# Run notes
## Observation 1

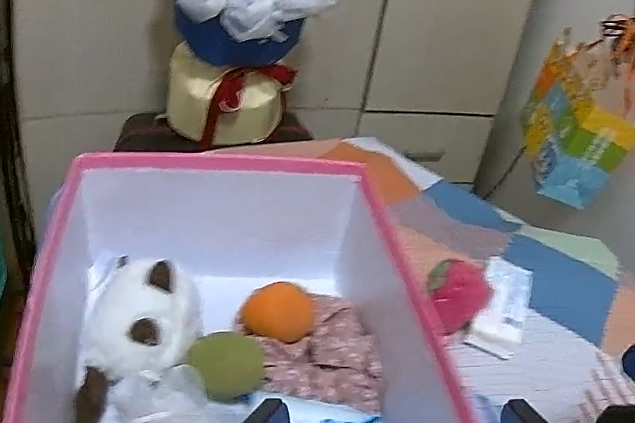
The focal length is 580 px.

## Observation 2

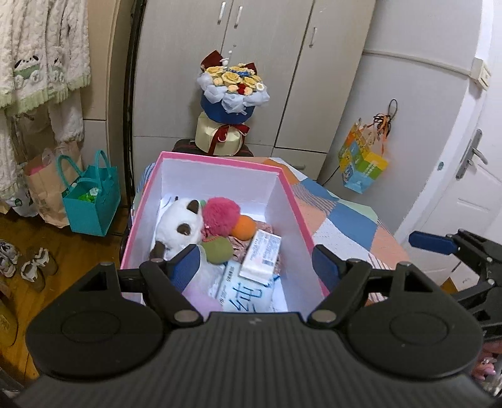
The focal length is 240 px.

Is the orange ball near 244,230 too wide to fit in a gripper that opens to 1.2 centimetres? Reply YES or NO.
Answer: YES
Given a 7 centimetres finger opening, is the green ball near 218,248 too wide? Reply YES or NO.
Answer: NO
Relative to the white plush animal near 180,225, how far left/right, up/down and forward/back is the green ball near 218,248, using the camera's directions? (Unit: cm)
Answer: right: 4.9 centimetres; down: 3.3 centimetres; forward: 1.6 centimetres
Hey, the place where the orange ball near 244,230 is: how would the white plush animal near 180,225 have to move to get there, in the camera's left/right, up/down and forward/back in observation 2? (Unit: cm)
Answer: right: 8.4 centimetres; down: 1.2 centimetres; forward: 4.7 centimetres
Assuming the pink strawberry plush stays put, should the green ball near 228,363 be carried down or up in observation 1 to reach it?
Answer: up
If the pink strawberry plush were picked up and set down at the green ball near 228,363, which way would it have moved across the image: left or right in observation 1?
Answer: left
